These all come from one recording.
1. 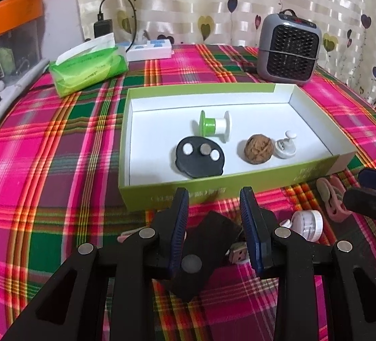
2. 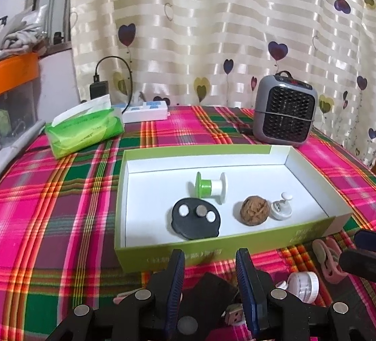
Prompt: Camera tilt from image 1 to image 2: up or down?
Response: up

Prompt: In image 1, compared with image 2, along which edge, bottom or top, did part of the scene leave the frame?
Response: top

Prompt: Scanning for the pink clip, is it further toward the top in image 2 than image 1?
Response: no

